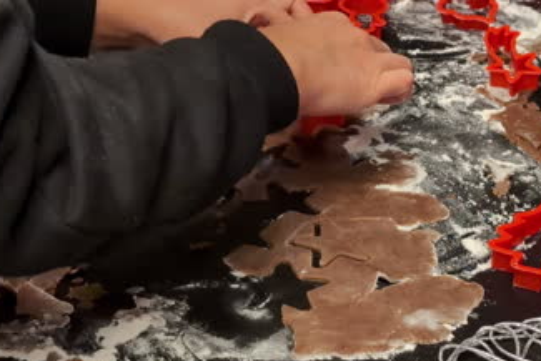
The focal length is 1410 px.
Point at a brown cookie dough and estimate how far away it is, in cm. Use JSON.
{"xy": [358, 253], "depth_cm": 102.3}
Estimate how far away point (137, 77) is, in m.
0.943
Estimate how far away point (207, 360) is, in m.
0.947
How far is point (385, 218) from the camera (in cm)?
106.0
